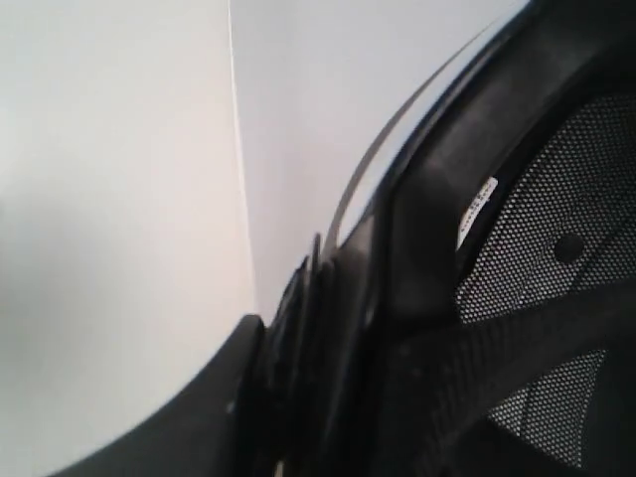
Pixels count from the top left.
Looking through the camera, the black helmet located at <428, 199> is about 8.9 centimetres away.
The scene depth at point <143, 443> is 6.7 centimetres.
The scene depth at point <410, 265> is 8.7 centimetres.
